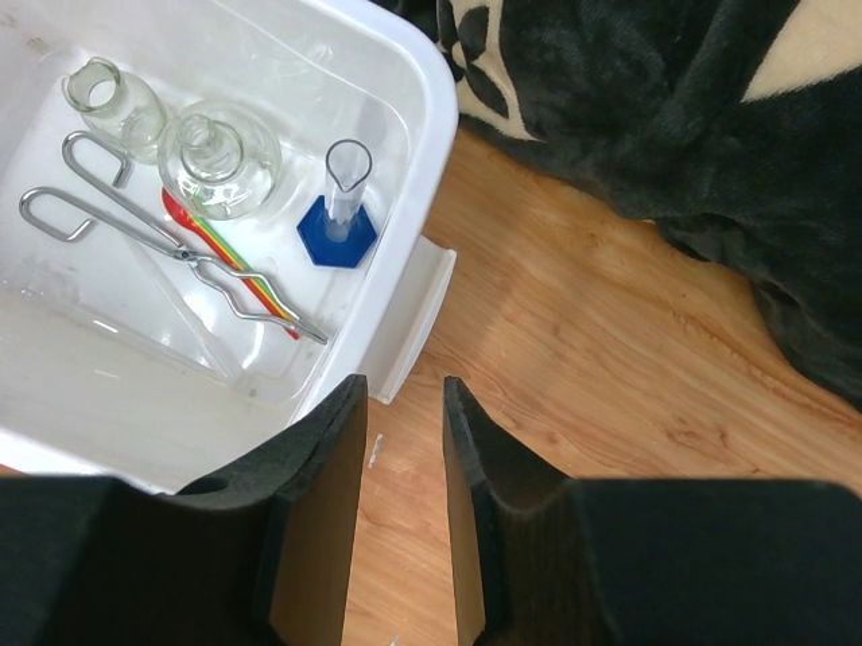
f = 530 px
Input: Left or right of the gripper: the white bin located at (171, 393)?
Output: Left
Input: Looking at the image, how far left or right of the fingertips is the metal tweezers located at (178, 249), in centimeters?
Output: Left 17.4 centimeters
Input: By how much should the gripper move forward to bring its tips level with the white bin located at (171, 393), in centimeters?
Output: About 10.6 centimeters
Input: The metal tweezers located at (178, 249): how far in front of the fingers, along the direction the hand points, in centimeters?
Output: About 20.1 centimeters
